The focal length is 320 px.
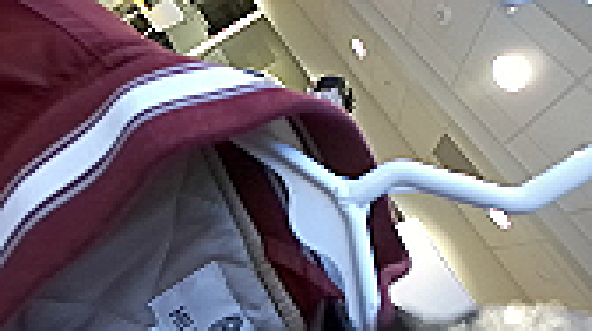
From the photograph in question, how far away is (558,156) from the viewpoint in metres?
2.016

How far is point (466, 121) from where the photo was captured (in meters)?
2.465

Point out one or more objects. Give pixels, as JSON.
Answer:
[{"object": "hanger", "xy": [354, 198]}, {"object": "maroon collar", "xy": [132, 114]}]

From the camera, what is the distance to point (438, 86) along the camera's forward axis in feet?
8.381
